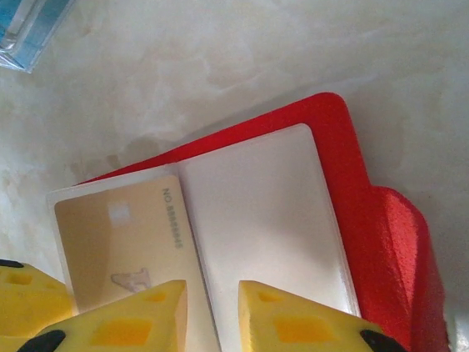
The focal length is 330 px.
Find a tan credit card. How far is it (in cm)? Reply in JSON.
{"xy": [127, 239], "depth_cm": 13.7}
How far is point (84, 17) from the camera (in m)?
0.169
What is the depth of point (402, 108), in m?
0.093
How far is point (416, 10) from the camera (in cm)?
8.8
